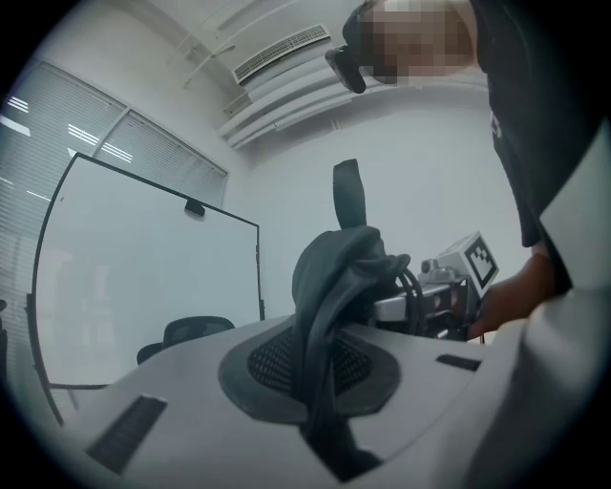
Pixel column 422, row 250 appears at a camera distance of 73.8 centimeters.
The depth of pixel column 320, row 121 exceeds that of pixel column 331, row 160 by 18.7 centimeters.
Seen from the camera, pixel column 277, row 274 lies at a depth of 112.0 centimeters.
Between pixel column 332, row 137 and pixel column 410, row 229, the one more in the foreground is pixel column 410, row 229.
